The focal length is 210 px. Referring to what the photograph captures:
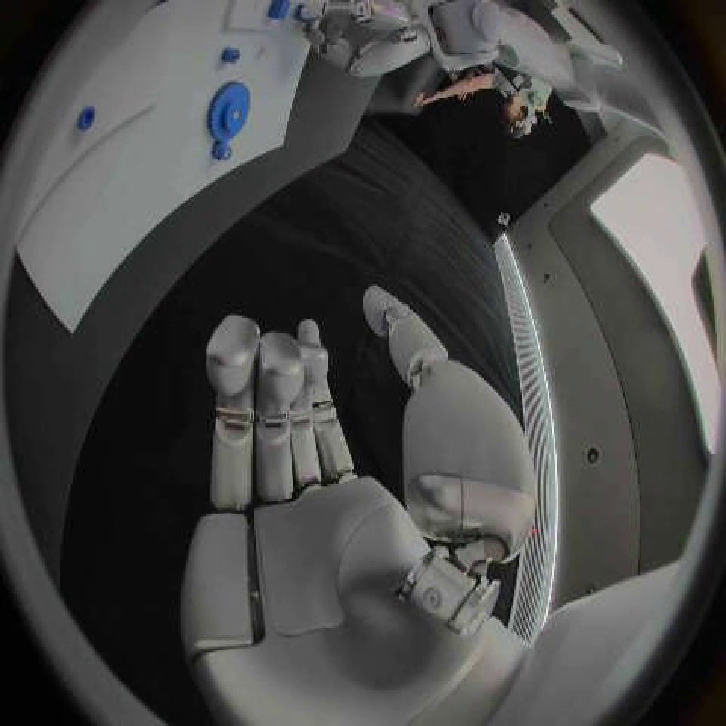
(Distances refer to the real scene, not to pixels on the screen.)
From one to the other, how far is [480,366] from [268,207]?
134.6cm

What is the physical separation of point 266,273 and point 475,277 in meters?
1.684

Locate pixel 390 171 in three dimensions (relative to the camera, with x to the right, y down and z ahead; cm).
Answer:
(28.7, -132.1, 145.7)

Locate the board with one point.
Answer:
(138,198)

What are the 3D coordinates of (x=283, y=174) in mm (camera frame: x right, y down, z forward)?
(-166, -337, 365)

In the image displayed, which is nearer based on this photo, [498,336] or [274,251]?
[274,251]

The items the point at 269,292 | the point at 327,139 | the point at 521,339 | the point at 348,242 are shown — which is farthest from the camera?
the point at 521,339

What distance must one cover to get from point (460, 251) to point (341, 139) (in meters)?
1.469

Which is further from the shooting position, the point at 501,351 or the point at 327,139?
the point at 501,351

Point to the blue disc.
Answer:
(229, 111)

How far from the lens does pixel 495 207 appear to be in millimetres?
2081

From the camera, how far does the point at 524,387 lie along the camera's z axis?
1423 millimetres

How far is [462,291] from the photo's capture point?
1.329m

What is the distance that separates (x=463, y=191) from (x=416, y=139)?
83.4cm

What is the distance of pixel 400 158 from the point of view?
67.57 inches

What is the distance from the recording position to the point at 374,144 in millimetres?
1546

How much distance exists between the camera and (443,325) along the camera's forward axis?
3.491 ft

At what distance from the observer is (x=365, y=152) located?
54.40 inches

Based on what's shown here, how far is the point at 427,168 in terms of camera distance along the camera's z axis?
6.728 feet
